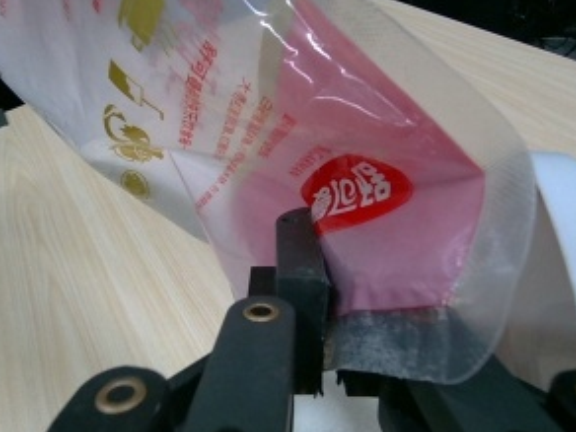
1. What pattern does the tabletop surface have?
Light wood grain
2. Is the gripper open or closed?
Closed on the packaging
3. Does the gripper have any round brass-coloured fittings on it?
Yes, it does
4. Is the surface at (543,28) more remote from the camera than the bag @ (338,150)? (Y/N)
Y
